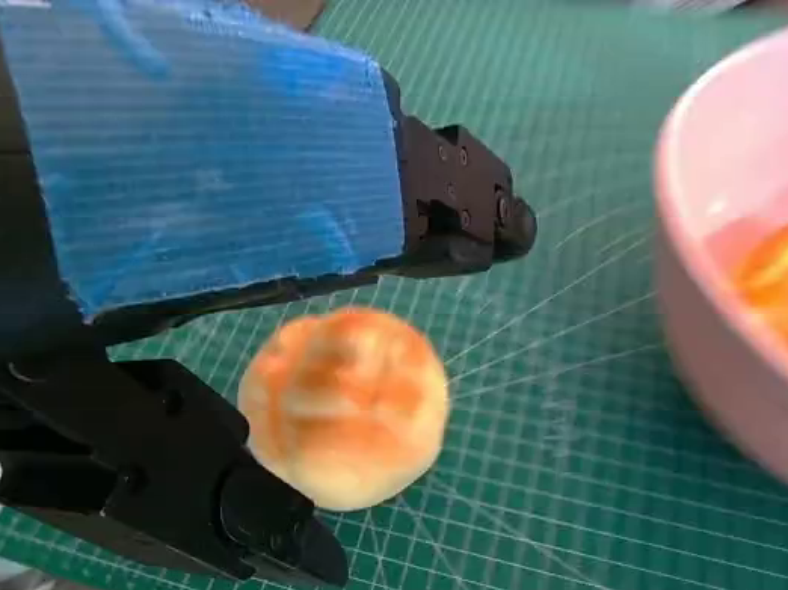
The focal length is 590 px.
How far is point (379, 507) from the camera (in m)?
0.23
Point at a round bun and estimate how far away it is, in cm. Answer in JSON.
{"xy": [346, 405], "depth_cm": 19.7}
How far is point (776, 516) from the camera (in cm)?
21.4
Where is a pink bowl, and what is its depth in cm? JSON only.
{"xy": [769, 285], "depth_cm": 20.7}
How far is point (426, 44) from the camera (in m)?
0.39
